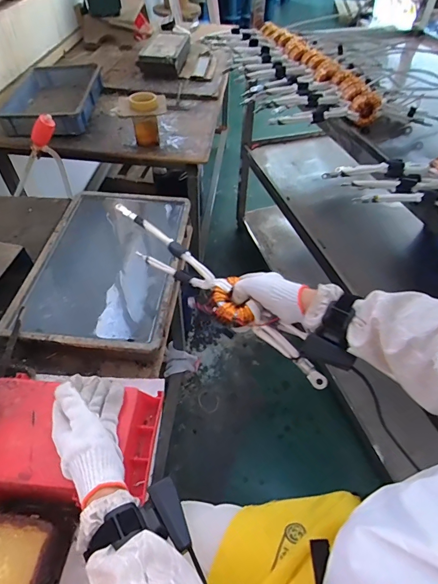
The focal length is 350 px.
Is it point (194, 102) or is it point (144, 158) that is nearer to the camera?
point (144, 158)

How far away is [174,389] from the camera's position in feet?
4.586

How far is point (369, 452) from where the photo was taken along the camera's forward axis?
128.5cm

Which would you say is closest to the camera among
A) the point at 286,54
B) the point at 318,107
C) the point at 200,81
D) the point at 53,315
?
the point at 53,315

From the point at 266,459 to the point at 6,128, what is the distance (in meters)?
1.519

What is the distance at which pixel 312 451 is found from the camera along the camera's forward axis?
53.69 inches

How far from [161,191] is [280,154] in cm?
70.8

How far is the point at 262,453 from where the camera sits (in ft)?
4.393

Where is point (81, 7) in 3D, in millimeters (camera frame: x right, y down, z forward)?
(-733, -1520, 1877)

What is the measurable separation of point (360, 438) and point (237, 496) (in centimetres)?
51.1

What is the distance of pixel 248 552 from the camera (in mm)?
488

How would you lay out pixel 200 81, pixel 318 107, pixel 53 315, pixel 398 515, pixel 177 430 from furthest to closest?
pixel 200 81, pixel 177 430, pixel 318 107, pixel 53 315, pixel 398 515

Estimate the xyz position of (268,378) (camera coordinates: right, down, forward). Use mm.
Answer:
(213, 374, 1496)

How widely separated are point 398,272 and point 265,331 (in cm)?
89.4

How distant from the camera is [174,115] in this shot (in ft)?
4.523

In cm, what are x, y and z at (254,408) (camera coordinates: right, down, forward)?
(14.2, 46.1, 138.0)

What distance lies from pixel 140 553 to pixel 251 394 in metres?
1.134

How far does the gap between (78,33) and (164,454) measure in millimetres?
2133

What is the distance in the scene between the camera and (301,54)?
43.78 inches

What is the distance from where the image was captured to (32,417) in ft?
1.547

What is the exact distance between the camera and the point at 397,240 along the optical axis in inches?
52.27

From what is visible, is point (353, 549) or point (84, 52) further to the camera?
point (84, 52)

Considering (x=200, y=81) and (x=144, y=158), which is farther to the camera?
(x=200, y=81)
